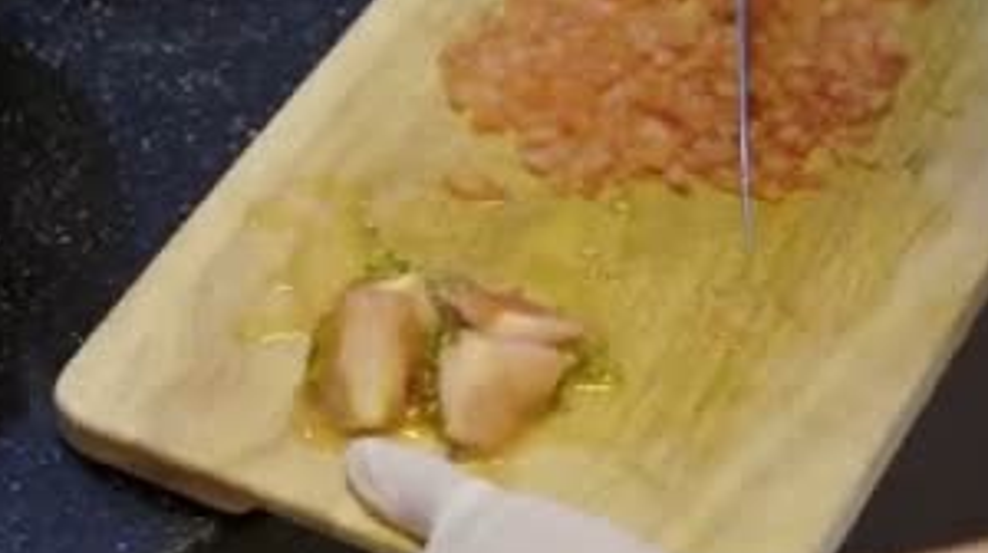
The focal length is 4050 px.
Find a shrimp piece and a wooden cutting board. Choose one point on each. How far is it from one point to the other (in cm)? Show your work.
Shrimp piece: at (377, 353), depth ~ 131.4 cm
Wooden cutting board: at (640, 268), depth ~ 137.3 cm
Difference across the image ~ 9.1 cm
Depth difference = 137.3 - 131.4 = 5.9 cm
Total distance = sqrt(difference across the image**2 + depth difference**2) = sqrt(9.1**2 + 5.9**2) = 10.8 cm
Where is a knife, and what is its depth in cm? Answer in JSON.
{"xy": [742, 1], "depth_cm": 142.6}
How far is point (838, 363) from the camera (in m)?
1.339
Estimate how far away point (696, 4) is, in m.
1.475
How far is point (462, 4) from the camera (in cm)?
146.6
